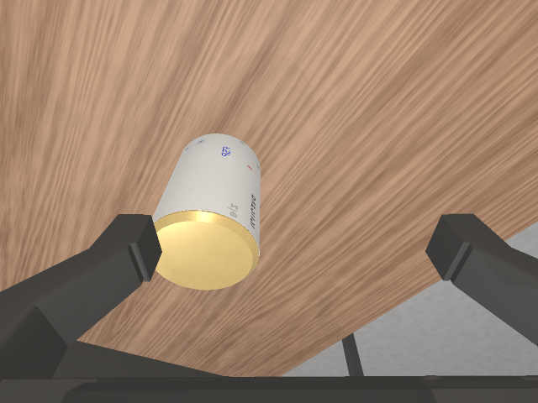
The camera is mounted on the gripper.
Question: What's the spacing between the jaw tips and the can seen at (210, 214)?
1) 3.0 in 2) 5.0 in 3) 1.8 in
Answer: 1)

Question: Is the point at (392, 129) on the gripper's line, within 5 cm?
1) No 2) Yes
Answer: 1)

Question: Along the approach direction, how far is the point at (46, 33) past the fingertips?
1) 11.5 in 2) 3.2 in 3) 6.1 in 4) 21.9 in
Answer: 3)

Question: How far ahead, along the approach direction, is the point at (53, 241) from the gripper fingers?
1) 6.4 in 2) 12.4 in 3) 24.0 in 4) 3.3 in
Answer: 1)

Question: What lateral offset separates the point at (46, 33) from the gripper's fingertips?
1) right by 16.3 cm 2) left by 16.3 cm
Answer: 2)

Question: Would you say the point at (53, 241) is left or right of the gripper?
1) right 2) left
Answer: 2)

